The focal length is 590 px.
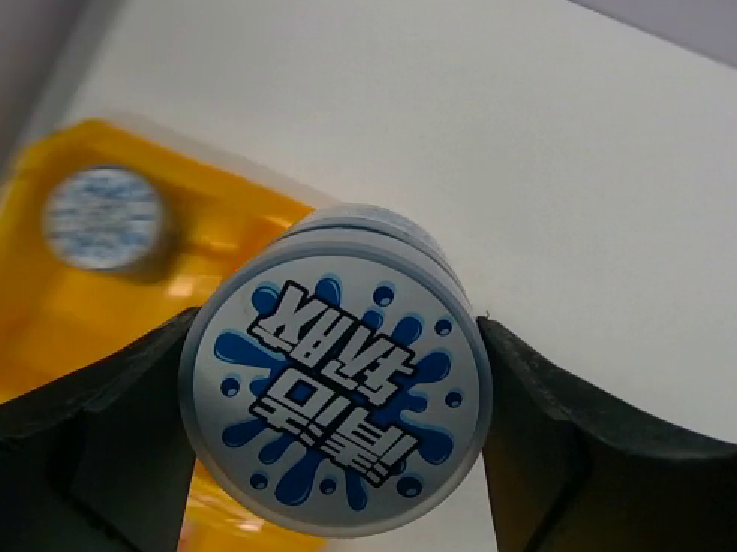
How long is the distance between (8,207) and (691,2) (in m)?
0.456

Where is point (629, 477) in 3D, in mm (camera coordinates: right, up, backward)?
(26, -20, -59)

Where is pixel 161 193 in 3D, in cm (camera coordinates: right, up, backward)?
(-13.1, 5.2, -37.0)

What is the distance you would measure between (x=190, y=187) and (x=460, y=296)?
28.3cm

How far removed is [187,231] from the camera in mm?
383

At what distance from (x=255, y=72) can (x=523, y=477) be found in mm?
384

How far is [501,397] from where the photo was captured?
0.113m

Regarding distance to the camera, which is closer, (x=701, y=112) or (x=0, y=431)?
(x=0, y=431)

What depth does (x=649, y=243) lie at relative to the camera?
1.375 feet

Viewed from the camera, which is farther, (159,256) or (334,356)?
(159,256)

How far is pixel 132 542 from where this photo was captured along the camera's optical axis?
98 mm

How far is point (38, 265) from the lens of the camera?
377mm

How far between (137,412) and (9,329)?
1.108 feet

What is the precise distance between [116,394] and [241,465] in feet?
0.127

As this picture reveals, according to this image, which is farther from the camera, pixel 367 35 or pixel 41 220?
pixel 367 35

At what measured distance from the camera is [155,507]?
107 millimetres

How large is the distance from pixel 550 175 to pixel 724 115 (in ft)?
0.468

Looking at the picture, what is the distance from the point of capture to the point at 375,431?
0.119 metres

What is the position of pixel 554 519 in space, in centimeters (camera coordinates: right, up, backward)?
(2.6, -3.4, -8.2)

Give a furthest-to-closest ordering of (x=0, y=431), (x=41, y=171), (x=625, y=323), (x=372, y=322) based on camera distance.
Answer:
(x=625, y=323)
(x=41, y=171)
(x=372, y=322)
(x=0, y=431)

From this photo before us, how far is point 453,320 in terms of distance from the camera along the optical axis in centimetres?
11.3

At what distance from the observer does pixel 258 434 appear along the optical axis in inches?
4.71

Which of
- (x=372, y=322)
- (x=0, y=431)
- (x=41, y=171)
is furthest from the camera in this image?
(x=41, y=171)
